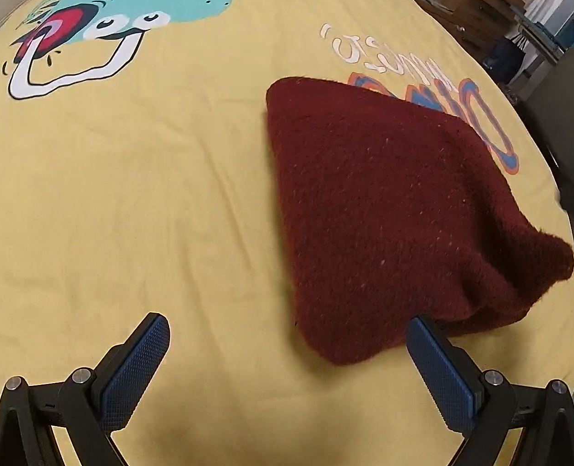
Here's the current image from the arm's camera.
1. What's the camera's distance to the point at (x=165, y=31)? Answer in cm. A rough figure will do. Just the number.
30
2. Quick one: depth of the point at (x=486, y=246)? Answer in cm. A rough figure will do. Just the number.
20
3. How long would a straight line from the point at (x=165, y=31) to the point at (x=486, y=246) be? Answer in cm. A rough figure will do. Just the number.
48
